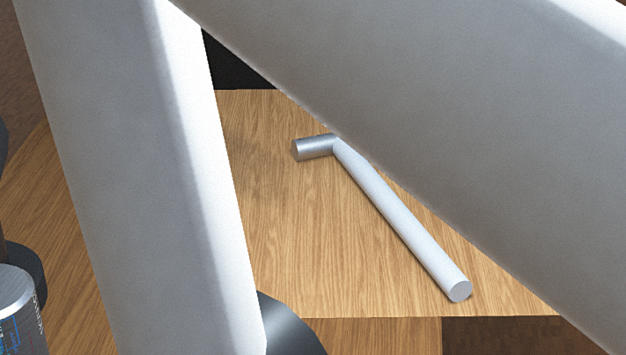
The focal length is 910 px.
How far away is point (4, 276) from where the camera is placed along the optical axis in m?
0.713

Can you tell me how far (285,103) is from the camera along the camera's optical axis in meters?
1.201

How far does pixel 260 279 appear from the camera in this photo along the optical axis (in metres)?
0.882

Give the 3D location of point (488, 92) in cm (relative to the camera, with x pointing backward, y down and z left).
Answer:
(-22.1, -2.1, -4.3)

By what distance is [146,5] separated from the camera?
376 millimetres

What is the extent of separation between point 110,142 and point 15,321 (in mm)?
347

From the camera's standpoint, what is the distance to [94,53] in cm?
37.6

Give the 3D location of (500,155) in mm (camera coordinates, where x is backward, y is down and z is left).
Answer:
(-219, -5, -45)

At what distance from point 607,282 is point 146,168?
0.239m

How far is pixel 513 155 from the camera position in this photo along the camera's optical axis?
0.217 metres

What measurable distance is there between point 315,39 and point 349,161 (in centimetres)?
78.1

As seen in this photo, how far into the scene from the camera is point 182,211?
0.413 m

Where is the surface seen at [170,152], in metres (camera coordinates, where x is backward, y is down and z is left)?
(-0.401, -0.011, 0.063)

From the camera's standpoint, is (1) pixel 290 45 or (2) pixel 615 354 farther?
(1) pixel 290 45

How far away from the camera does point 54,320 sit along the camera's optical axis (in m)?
0.836

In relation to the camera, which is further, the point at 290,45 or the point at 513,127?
the point at 290,45

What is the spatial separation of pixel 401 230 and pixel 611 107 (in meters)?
0.716

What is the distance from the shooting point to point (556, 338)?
69.13 inches

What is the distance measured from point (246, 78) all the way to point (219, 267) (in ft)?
3.797

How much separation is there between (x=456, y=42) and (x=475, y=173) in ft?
0.109
